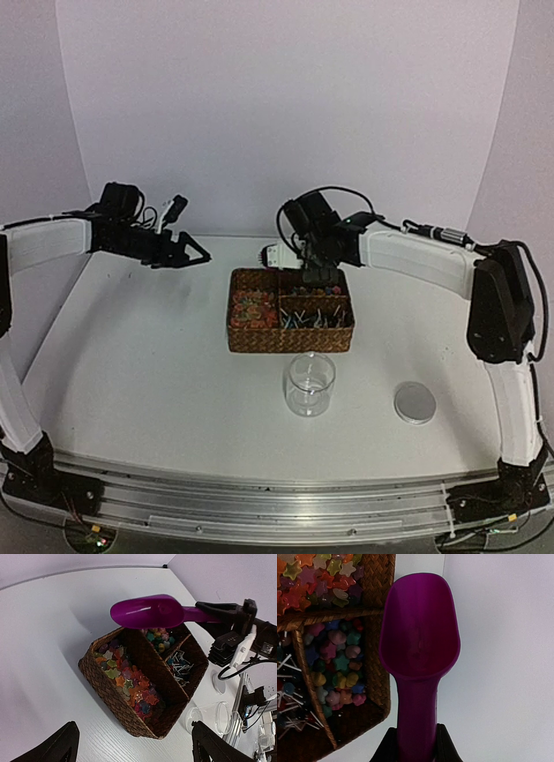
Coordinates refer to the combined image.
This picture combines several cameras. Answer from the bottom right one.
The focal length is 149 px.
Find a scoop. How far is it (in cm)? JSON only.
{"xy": [417, 640], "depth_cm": 12.3}
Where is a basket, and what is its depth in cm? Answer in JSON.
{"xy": [378, 584], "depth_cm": 15.1}
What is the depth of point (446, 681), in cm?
44.4
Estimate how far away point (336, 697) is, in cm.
18.4
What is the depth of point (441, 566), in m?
0.322
